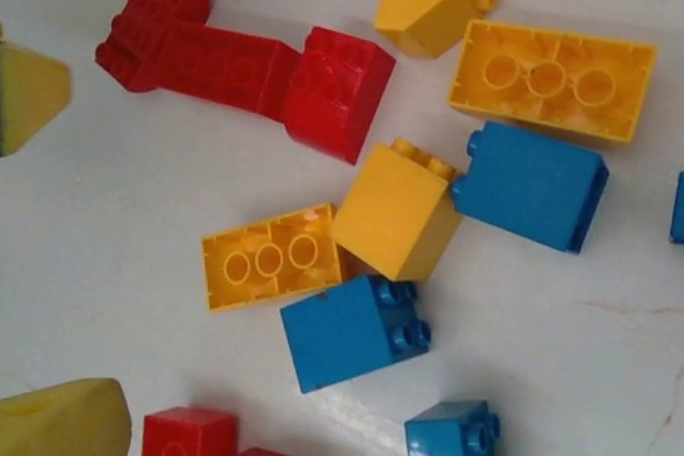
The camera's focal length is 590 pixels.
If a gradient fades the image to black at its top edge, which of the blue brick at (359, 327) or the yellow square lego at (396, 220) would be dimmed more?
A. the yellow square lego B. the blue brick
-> A
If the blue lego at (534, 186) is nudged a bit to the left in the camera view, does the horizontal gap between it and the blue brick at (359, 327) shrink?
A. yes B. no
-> A
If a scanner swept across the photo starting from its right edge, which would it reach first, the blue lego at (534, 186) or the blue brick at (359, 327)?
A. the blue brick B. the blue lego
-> B
